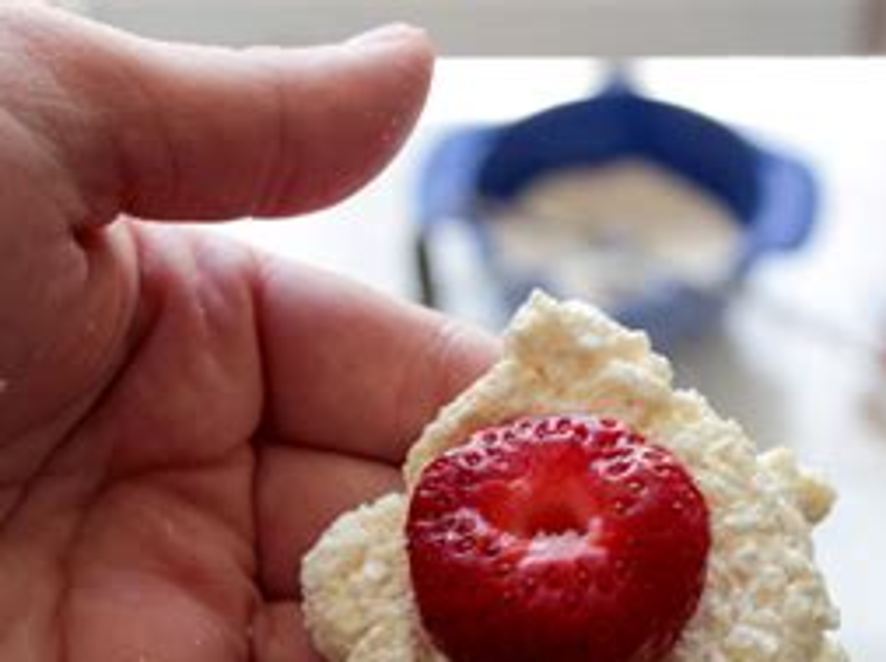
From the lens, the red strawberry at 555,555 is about 40 centimeters away.
